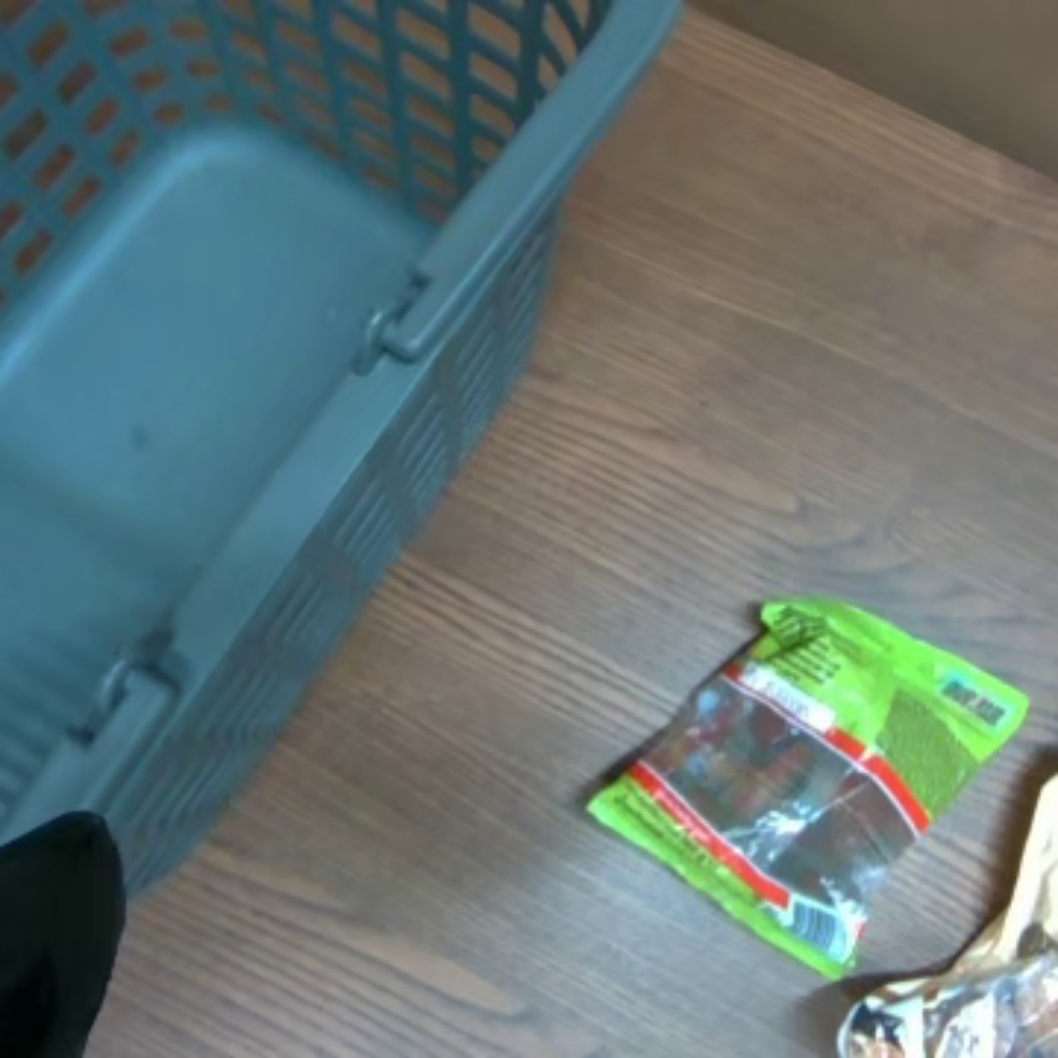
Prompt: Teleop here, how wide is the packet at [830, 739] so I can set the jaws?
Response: 4.7in.

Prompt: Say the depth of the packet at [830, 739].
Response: 17.5in.

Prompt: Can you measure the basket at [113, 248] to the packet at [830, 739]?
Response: 17.7in.

